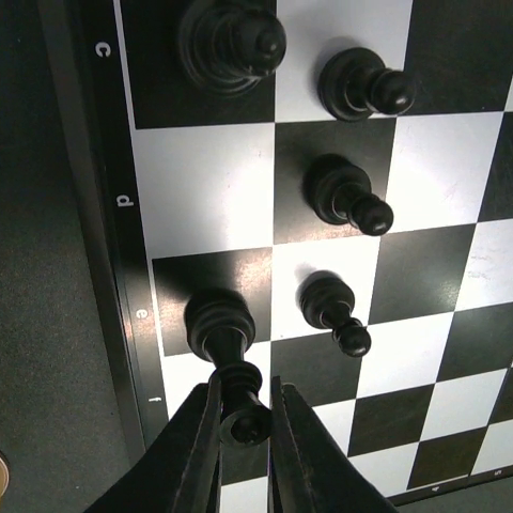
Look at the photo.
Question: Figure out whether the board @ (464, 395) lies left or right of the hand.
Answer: right

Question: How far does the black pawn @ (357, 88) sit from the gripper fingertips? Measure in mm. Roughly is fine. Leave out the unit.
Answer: 73

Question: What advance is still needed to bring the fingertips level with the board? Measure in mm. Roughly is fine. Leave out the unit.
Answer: 50

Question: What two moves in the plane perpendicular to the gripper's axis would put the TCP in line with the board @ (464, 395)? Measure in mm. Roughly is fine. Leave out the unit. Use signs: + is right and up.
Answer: [83, -45]

